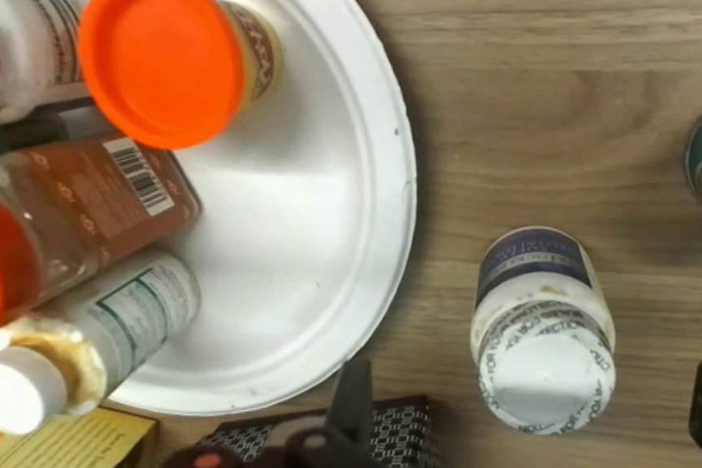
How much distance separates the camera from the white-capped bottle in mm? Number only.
166
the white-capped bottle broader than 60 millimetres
no
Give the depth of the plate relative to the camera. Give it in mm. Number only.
256
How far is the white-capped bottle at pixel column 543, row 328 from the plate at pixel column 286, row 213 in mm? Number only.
135
